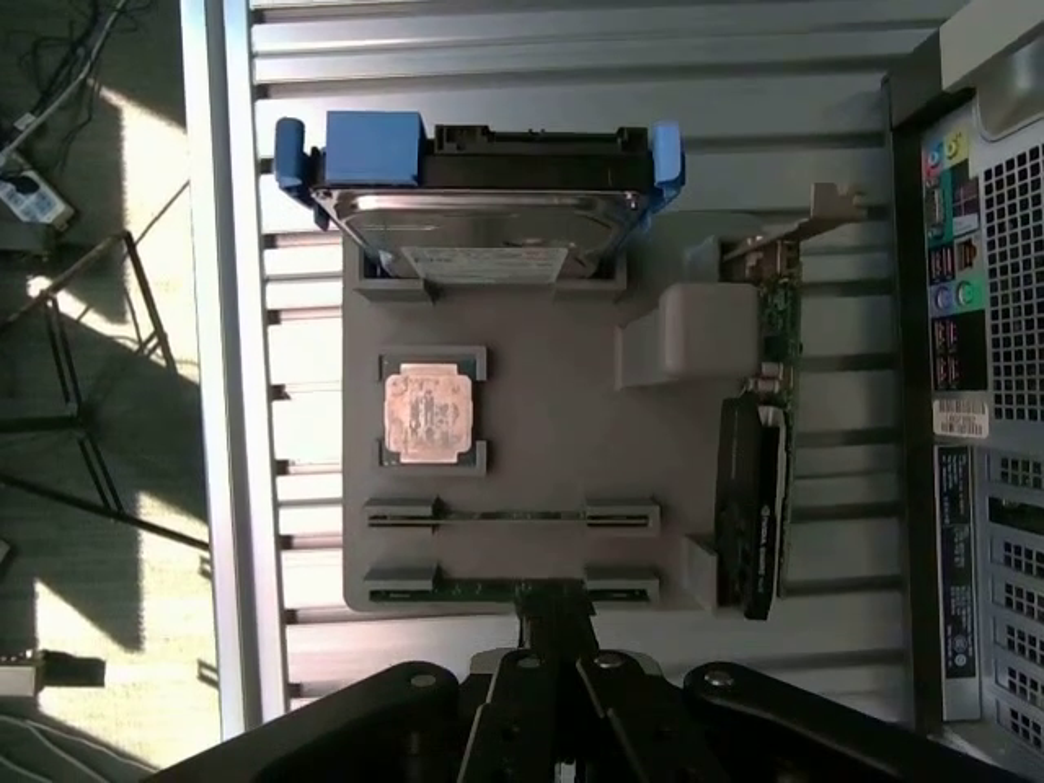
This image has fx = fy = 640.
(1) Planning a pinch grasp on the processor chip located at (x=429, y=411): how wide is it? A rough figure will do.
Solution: 4 centimetres
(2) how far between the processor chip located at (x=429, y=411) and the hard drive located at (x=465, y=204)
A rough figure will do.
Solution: 15 centimetres
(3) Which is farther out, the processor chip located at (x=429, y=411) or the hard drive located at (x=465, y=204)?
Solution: The processor chip
